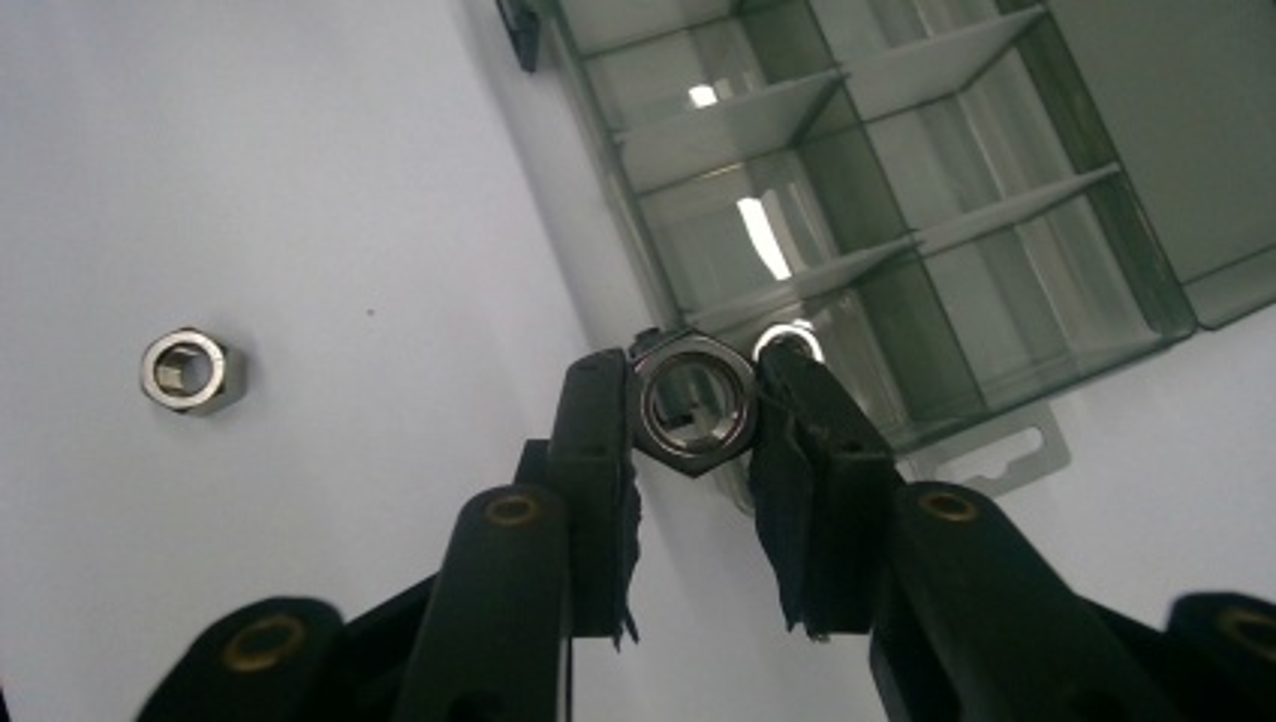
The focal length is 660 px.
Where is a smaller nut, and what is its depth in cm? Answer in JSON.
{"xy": [194, 368], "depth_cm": 18.0}
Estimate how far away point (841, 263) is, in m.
0.161
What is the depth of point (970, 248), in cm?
21.1
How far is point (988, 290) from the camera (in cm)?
20.9
